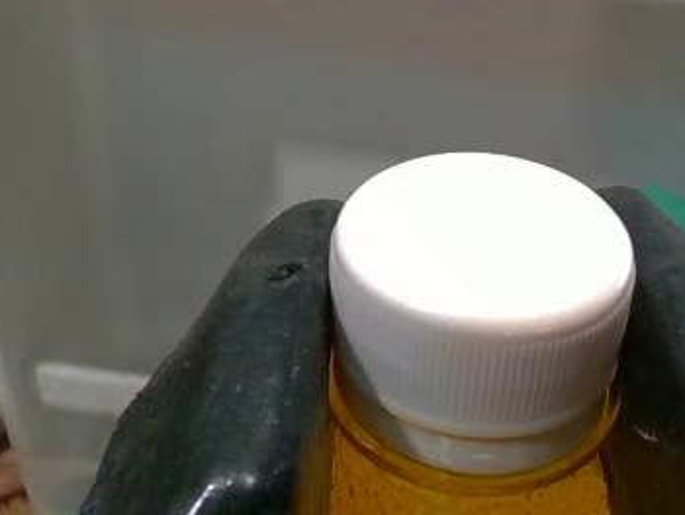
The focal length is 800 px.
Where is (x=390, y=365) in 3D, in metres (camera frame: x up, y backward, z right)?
(-0.009, -0.070, 0.004)

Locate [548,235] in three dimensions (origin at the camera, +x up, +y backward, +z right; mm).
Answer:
(2, -73, 19)

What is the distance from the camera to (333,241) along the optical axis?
0.074 metres

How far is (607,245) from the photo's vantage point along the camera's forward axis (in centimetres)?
7.2

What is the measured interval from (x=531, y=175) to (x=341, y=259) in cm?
2.4

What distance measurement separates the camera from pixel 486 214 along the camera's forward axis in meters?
0.076

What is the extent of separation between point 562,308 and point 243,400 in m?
0.027

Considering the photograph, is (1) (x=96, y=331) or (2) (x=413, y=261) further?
(1) (x=96, y=331)

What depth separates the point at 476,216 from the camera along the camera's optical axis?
75 millimetres

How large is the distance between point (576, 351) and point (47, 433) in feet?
1.207

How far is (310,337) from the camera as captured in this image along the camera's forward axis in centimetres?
6.8

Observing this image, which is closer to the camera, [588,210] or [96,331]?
[588,210]

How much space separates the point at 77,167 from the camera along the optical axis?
36.1cm

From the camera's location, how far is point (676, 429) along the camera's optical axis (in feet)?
0.205

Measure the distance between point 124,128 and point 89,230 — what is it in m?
0.061

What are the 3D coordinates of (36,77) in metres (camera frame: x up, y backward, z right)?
(0.072, -0.315, -0.121)

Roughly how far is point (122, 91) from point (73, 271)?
0.101 m

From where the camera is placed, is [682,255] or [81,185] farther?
[81,185]

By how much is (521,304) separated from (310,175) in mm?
292

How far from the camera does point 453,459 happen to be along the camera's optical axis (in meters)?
0.073

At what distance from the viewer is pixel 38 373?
36.6 centimetres
